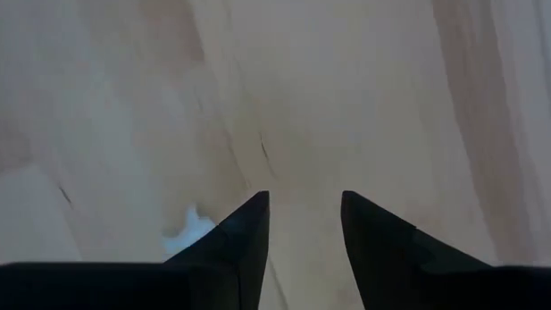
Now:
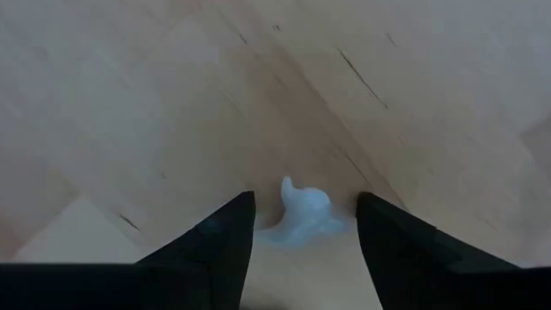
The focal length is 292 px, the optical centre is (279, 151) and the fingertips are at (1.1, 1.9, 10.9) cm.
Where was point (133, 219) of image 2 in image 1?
[69, 193]
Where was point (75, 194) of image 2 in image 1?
[28, 161]
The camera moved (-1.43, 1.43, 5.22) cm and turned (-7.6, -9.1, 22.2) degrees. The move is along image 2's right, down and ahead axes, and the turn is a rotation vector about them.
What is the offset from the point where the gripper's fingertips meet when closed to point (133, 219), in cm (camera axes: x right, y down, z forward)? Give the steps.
In image 1: (69, 193)
Lens distortion: too large to triangulate
Estimated depth ~ 10.9 cm
Right of the camera = (x - centre x) * depth / focal length = (133 - 279) * 10.9 / 292 = -5.5 cm
Down from the camera = (y - centre y) * depth / focal length = (219 - 151) * 10.9 / 292 = 2.5 cm
Offset = (right, down, depth) - fingertips = (-5.5, 2.5, 10.9) - (1.1, 1.9, 10.9) = (-6.6, 0.6, 0.0) cm
If I closed now, would that point be between the fingertips? no
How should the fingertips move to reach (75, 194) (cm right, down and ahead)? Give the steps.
In image 1: (28, 161)
Lens distortion: small
With the camera's turn undone = (28, 161) rotated by (7.6, 9.1, -22.2) degrees = (114, 199)
Parallax in x = 114 - 75 = 39 px
Pixels from centre = 114 - 279 = -165 px
Depth = (focal length * move right - pixels from centre * move ahead) / parallax = (292 * (-1.43) - (-165) * 5.22) / 39 = (-417.56 - (-861.3)) / 39 = 443.74 / 39 = 11.4 cm
Right of the camera = (x - centre x) * depth / focal length = (75 - 279) * 11.4 / 292 = -8.0 cm
Down from the camera = (y - centre y) * depth / focal length = (194 - 151) * 11.4 / 292 = 1.7 cm
Offset = (right, down, depth) - fingertips = (-8.0, 1.7, 11.4) - (1.1, 1.9, 10.9) = (-9.1, -0.2, 0.5) cm
If I closed now, would that point be between the fingertips? no
